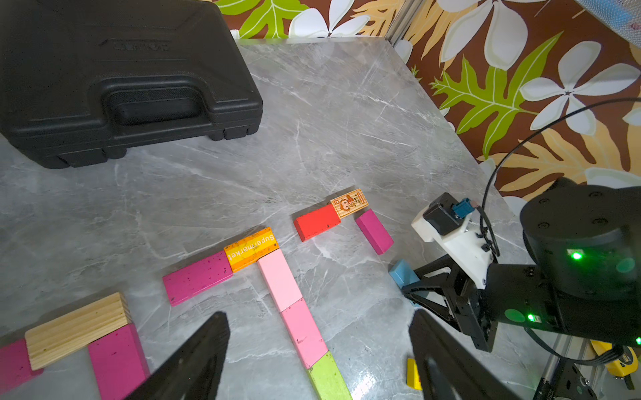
For the fingertips, which is closer: the picture block at pixel (x=350, y=203) or the red block at pixel (x=317, y=221)?
red block
